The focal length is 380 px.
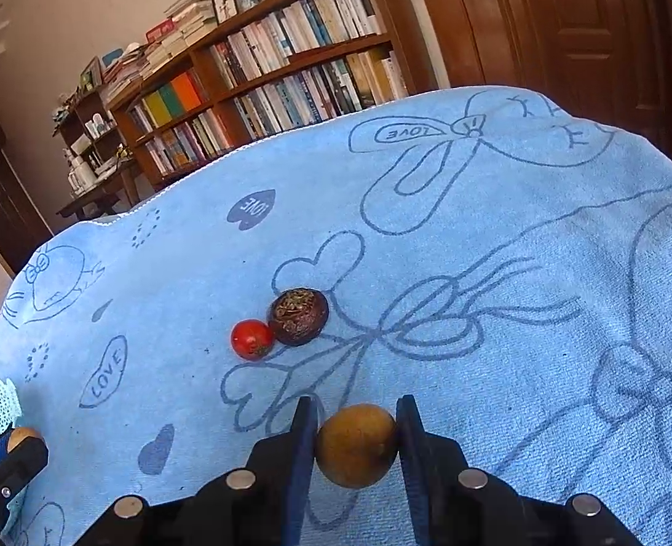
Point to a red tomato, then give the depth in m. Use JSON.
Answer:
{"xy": [251, 339], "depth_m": 0.229}

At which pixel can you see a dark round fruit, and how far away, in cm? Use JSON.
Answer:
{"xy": [297, 315], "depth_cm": 22.8}

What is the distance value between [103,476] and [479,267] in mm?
296

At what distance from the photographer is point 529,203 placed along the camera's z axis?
0.252 metres

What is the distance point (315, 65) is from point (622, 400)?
137.6cm

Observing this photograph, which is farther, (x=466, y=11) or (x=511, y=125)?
(x=466, y=11)

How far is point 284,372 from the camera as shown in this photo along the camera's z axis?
0.727 ft

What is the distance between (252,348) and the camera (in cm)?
22.8

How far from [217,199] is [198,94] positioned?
4.617 ft

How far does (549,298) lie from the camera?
0.609 ft

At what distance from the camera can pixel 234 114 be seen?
59.59 inches

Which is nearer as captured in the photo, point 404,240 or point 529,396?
point 529,396

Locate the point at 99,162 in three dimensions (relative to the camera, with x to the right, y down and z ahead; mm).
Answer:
(-1670, -823, 2229)

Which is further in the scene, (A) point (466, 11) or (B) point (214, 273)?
(A) point (466, 11)

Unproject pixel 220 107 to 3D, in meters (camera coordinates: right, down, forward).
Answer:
(-0.500, -0.722, 1.475)

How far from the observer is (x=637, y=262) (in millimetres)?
164

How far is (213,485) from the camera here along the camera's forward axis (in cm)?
7.2

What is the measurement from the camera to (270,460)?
0.275 feet

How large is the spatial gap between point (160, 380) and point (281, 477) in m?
0.222
